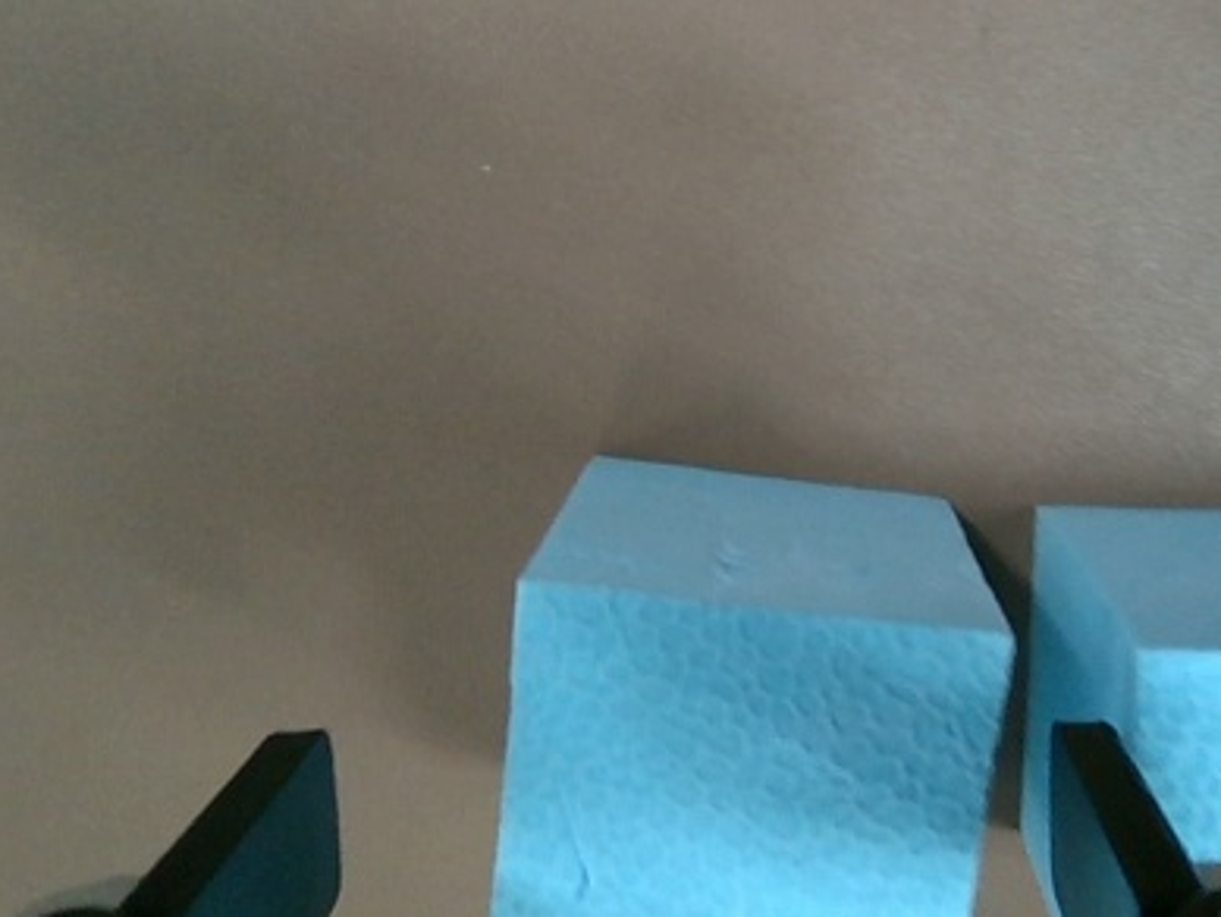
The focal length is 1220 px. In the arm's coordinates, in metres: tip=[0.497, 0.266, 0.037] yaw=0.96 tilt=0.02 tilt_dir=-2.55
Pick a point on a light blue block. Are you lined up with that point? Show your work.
Light blue block: pixel (761, 664)
Where the gripper would land: (693, 748)
Offset right in the image ≈ 0.011 m
Offset up in the image ≈ 0.020 m
Image right, in the arm's axes = (cos(yaw), sin(yaw)) = (cos(0.96), sin(0.96)) = (0.574, 0.819)
Image up, in the arm's axes = (-sin(yaw), cos(yaw)) = (-0.819, 0.574)
Move = offset right × image right + offset up × image up = 0.011 × (0.574, 0.819) + 0.020 × (-0.819, 0.574) = (-0.010, 0.020) m
New position = tip + move = (0.497, 0.266) + (-0.010, 0.020) = (0.487, 0.286) m
Distance to move = √((-0.010)² + 0.020²) = 0.022 m
Lined up (within 0.02 m)? 0.022 ≥ 0.02, so no
